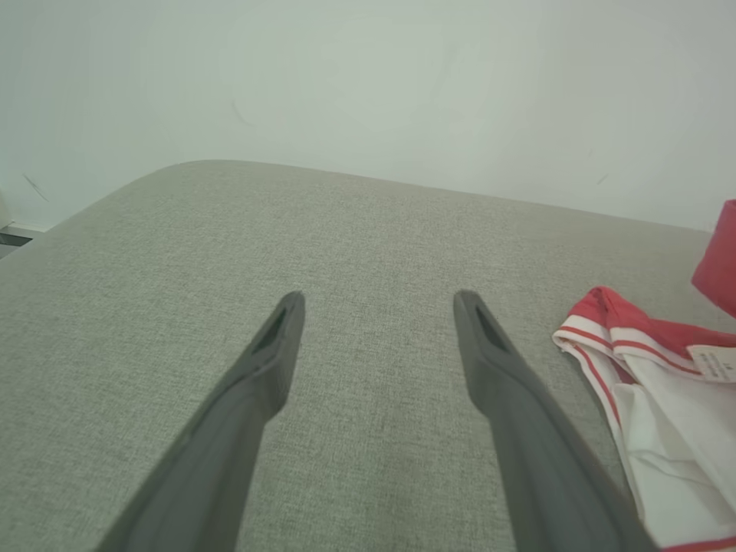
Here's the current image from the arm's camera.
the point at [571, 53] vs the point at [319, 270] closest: point at [319, 270]
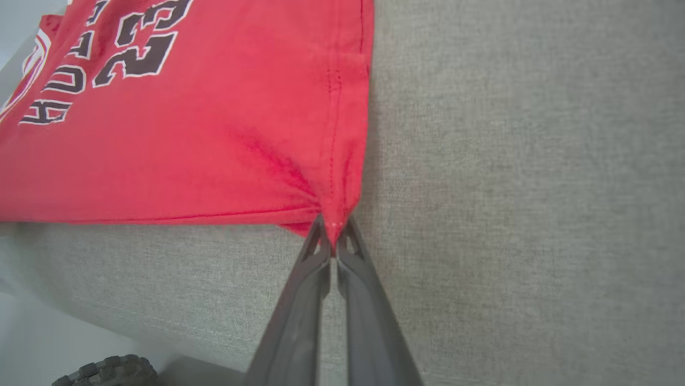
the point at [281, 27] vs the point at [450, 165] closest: point at [450, 165]
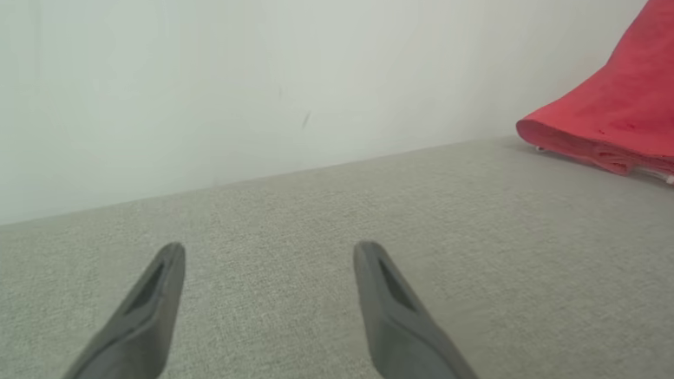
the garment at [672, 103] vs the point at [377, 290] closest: point at [377, 290]
